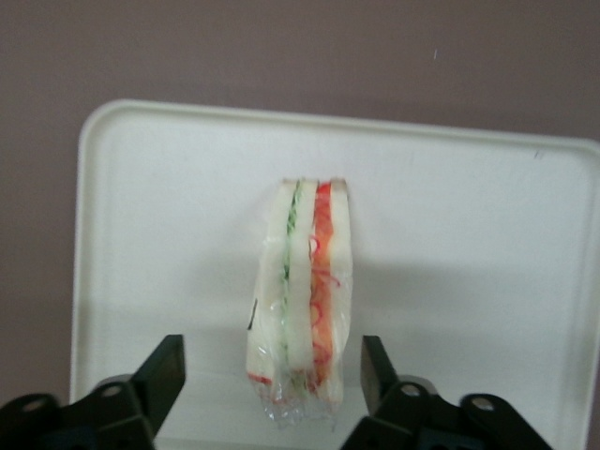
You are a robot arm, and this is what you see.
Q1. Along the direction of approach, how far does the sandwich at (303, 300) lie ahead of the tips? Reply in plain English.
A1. The sandwich at (303, 300): 1.2 in.

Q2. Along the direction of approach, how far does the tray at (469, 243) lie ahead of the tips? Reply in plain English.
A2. The tray at (469, 243): 3.9 in.

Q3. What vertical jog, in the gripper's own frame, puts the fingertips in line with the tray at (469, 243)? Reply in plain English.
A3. Nudge it 1.1 in up.

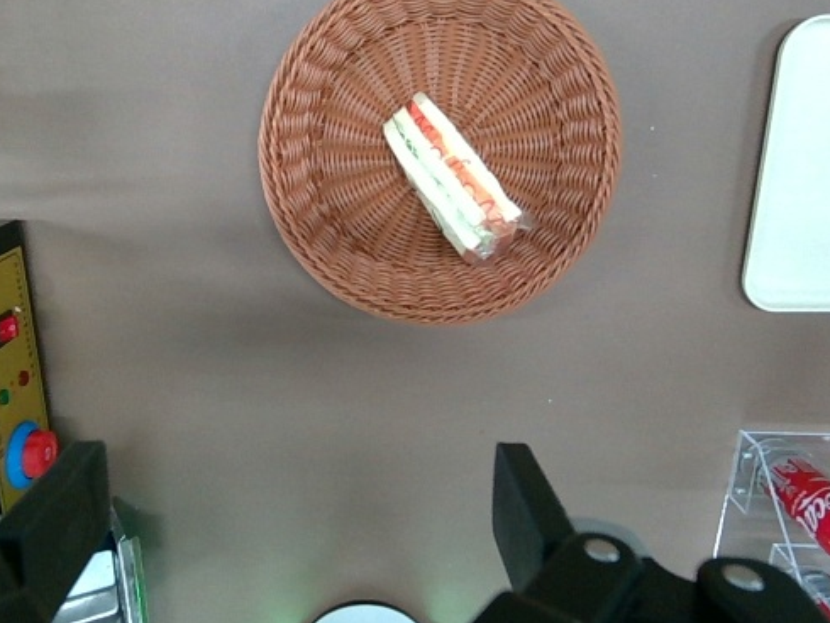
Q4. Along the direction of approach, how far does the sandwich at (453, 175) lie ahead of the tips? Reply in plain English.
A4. The sandwich at (453, 175): 13.7 in.

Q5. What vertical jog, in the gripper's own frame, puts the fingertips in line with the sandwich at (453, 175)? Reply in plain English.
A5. Nudge it 1.8 in up.

